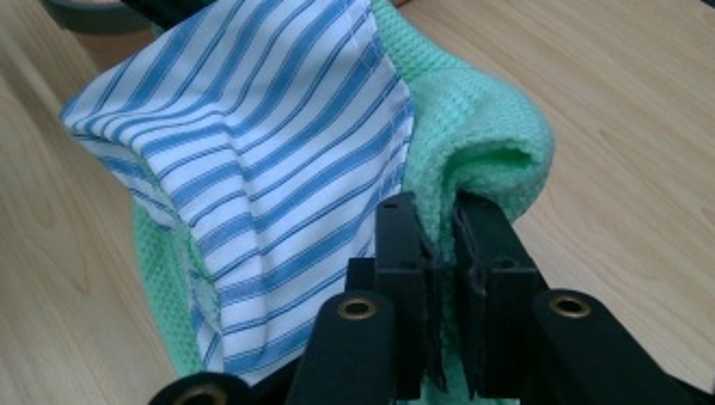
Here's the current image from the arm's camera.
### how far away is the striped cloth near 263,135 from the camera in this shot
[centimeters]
12.4 centimeters

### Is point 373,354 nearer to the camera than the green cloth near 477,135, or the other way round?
point 373,354

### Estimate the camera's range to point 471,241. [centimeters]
8.5 centimeters

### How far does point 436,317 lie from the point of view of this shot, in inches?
3.4 inches

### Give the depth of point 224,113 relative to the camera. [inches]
4.9 inches

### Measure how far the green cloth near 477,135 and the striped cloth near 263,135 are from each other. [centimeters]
5.7 centimeters

